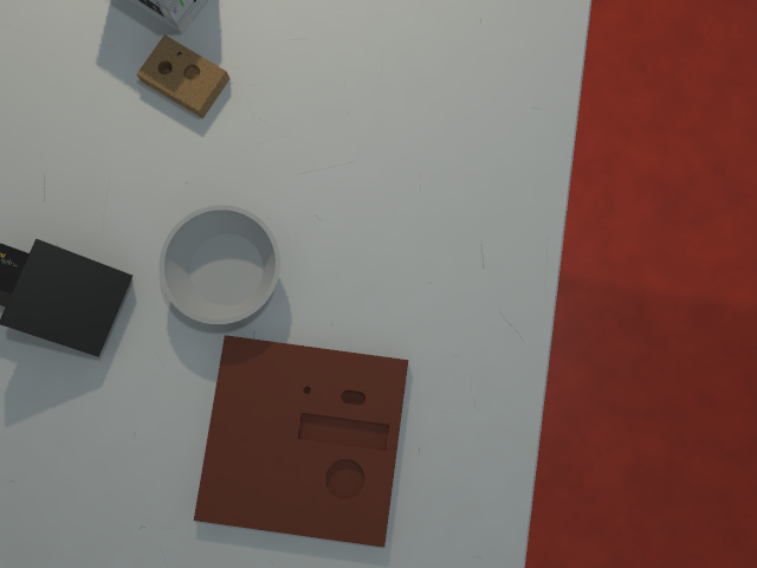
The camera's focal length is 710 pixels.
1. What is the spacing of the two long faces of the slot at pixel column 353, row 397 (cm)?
Approx. 1.1 cm
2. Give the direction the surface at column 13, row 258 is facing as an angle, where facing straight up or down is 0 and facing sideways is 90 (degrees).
Approx. 0°
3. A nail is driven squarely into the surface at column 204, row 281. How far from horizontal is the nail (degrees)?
Approx. 90°
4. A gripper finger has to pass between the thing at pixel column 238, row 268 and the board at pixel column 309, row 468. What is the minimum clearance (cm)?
Approx. 1.5 cm
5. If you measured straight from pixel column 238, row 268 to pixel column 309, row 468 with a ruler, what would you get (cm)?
Approx. 17.7 cm
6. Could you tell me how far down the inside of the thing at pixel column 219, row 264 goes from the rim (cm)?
Approx. 2.6 cm
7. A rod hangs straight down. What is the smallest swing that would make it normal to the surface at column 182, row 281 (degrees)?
Approx. 57°
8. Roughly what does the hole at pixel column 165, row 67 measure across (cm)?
Approx. 1.3 cm
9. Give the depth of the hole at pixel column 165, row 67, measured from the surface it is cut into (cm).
Approx. 1.3 cm
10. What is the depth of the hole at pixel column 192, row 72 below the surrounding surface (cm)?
Approx. 0.5 cm
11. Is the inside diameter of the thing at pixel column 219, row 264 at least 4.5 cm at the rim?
Yes
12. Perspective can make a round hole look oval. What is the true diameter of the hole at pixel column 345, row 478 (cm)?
Approx. 3.2 cm
